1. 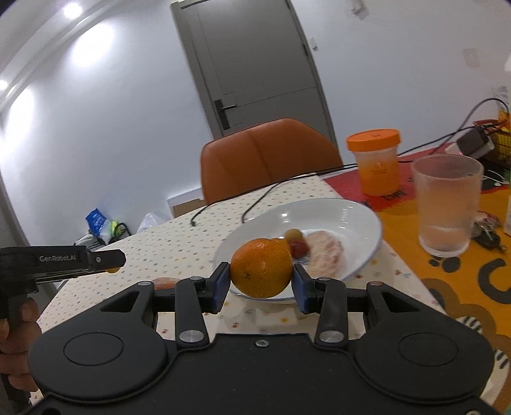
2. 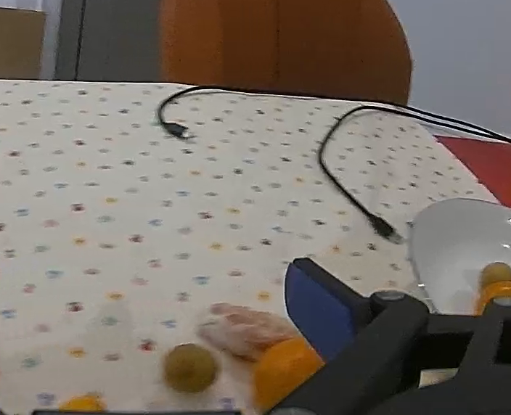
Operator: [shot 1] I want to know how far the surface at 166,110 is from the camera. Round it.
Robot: 1.6 metres
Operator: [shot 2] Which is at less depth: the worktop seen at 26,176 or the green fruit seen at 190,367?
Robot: the green fruit
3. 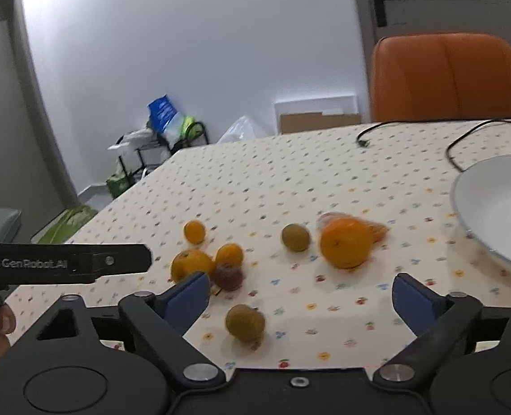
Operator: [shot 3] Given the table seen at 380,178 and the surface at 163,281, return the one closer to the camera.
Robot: the surface at 163,281
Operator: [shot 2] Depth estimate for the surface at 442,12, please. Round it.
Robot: 1.3 metres
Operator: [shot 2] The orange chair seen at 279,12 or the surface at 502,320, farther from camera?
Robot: the orange chair seen at 279,12
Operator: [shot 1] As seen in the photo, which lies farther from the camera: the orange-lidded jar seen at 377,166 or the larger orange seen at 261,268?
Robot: the orange-lidded jar
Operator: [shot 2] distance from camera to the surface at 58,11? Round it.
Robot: 1.5 metres
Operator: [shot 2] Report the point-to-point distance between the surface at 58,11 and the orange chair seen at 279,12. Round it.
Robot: 1.1 metres
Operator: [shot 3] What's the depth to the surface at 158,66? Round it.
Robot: 1.9 metres
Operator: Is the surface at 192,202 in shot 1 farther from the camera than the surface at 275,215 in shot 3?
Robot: yes
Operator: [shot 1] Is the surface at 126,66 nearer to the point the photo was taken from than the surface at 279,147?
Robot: no
